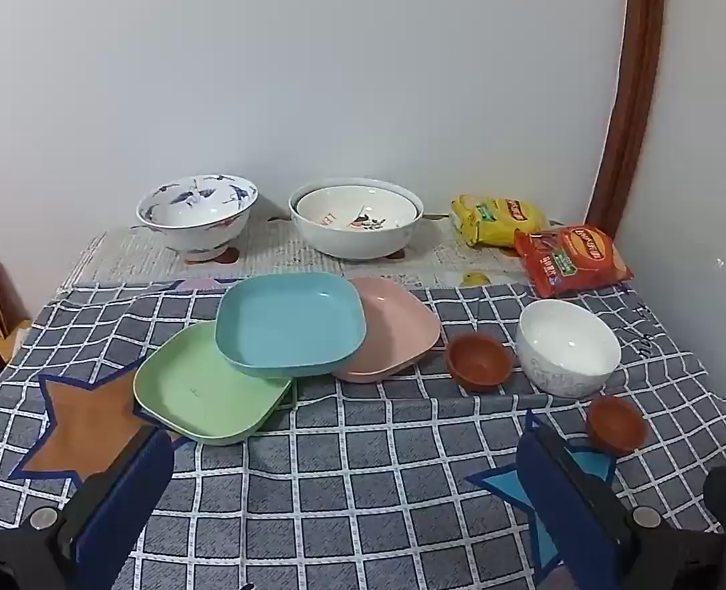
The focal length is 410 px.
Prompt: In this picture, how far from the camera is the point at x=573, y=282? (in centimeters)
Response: Somewhere near 53.6 cm.

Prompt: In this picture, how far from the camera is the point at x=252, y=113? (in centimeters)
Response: Somewhere near 59.2 cm.

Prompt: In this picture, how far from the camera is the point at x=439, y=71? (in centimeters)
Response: Somewhere near 60.0 cm.

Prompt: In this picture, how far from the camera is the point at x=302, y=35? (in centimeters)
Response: Somewhere near 53.6 cm.

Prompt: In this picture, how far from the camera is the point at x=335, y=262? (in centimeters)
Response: Somewhere near 58.1 cm.

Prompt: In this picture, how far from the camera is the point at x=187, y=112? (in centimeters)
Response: Somewhere near 56.8 cm.

